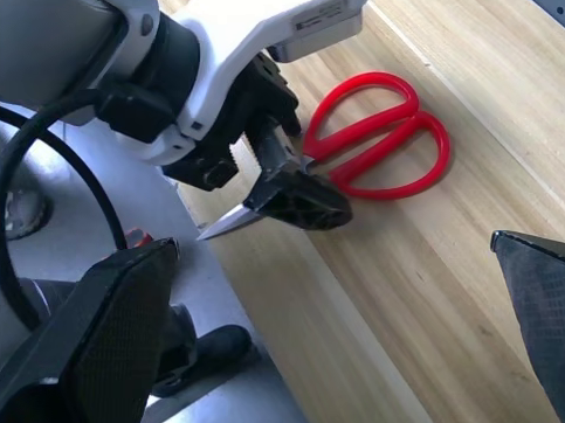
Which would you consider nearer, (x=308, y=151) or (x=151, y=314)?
(x=151, y=314)

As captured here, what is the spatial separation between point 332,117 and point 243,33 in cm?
14.1

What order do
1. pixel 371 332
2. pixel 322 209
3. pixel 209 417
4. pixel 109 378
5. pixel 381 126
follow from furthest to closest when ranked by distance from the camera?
pixel 209 417 → pixel 381 126 → pixel 371 332 → pixel 322 209 → pixel 109 378

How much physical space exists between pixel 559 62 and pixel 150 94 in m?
0.270

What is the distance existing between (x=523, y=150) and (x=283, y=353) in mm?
190

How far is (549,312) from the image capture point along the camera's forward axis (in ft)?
0.265

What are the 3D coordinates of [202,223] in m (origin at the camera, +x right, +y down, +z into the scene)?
(-0.049, 0.008, 0.285)

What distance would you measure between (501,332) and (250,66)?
189mm

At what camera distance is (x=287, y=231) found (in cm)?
27.6

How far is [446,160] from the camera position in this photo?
0.906 feet

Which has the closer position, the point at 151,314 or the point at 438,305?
the point at 151,314

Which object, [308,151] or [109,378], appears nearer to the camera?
[109,378]

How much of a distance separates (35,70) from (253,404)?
0.821 metres

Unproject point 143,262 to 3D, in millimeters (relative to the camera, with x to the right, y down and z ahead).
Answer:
(-26, 9, 86)

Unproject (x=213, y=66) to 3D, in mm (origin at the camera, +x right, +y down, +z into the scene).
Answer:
(-26, -54, 172)

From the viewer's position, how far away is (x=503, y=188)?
0.271 meters

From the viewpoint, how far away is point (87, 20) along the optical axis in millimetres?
145

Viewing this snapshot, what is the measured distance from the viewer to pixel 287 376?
24.9 cm

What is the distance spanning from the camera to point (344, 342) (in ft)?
0.823

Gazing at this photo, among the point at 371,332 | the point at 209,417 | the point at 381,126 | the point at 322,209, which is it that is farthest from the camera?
the point at 209,417

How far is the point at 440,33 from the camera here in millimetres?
316

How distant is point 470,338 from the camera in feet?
0.801

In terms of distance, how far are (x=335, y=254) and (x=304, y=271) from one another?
21mm
